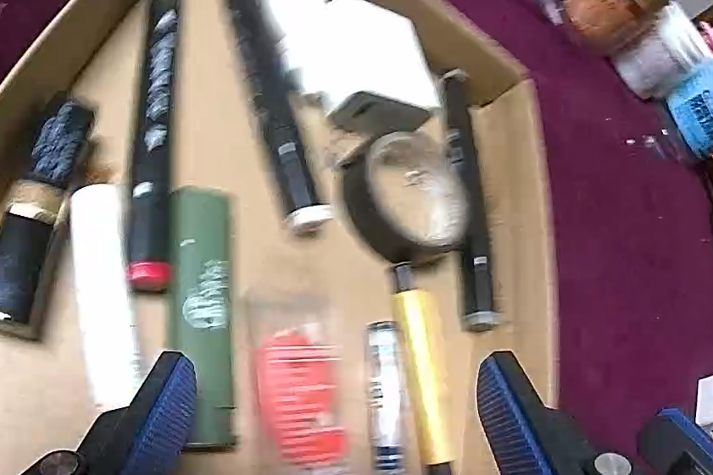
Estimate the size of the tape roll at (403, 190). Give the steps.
Real size: about 5.2 cm
Edge pixels: (372, 139), (437, 258)
Apparent size = sqrt((437 - 372)^2 + (258 - 139)^2) = 136 px
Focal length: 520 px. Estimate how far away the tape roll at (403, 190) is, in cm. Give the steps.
Distance = focal length * real size / apparent size = 520 * 5.2 / 136 = 19.9 cm
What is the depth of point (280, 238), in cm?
17.7
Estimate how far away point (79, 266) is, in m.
0.127
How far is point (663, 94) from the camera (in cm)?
50.6
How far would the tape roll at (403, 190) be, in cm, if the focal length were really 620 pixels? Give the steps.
Distance = focal length * real size / apparent size = 620 * 5.2 / 136 = 23.7 cm
